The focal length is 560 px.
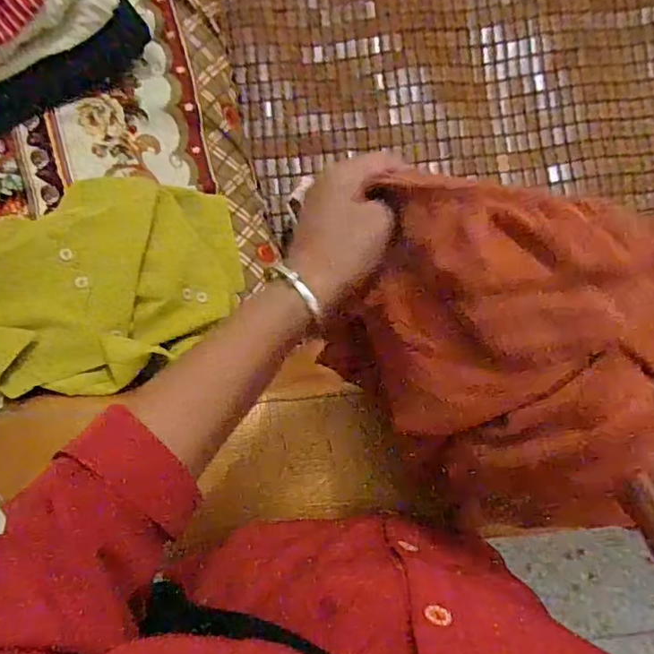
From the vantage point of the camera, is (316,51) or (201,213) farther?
(316,51)

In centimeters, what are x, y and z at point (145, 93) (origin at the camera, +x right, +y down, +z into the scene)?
(-22.8, -28.5, 71.5)

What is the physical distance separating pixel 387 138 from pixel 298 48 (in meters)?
0.19

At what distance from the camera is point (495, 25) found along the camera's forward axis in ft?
3.06

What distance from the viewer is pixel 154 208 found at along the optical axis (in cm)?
59.5

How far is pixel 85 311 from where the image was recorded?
536 mm

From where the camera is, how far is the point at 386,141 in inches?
34.49

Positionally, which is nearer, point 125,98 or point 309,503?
point 309,503

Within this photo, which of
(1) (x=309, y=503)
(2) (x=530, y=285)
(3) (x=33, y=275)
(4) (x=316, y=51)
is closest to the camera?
(2) (x=530, y=285)

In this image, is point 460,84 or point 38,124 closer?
point 38,124

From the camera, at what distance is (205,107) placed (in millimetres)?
734

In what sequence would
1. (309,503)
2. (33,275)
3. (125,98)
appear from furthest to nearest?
(125,98) → (33,275) → (309,503)

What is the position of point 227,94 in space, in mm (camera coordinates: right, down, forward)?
(-135, -299, 764)

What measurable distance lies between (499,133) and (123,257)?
0.61 meters

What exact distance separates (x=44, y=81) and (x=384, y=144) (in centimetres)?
46.5

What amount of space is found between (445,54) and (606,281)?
29.63 inches

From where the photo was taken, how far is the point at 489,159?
882mm

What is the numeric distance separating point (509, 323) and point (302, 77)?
2.366 ft

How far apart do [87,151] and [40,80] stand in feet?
0.30

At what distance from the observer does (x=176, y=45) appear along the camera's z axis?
741 mm

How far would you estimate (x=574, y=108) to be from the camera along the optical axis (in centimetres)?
90.9

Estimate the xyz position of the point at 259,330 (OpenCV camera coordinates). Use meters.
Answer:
(-0.040, 0.003, 0.318)

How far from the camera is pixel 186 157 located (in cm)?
72.0
